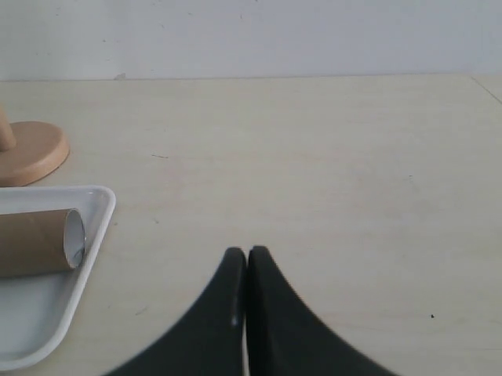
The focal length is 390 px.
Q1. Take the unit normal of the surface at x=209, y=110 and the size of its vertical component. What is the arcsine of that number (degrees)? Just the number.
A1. 90

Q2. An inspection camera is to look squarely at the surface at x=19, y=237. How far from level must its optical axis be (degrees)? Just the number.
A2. 53

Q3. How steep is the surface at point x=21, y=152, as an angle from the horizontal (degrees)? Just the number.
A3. 2

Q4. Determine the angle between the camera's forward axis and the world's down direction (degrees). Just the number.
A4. 51

